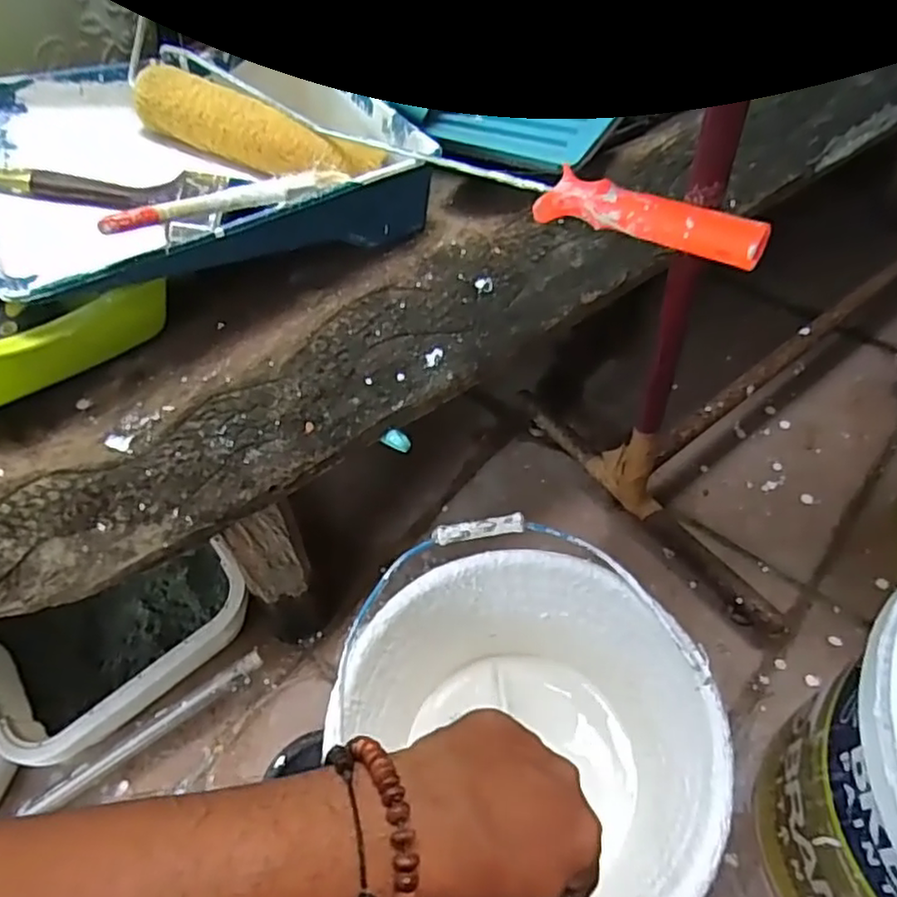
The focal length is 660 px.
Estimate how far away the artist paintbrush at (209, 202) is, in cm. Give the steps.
Edge pixels: (99, 230), (348, 175)
Real size across the view ≈ 19.2 cm
Apparent size = √((348 - 99)² + (230 - 175)²) = 255 px
Depth = focal length × real size / apparent size = 660 × 19.2 / 255 = 49.7 cm
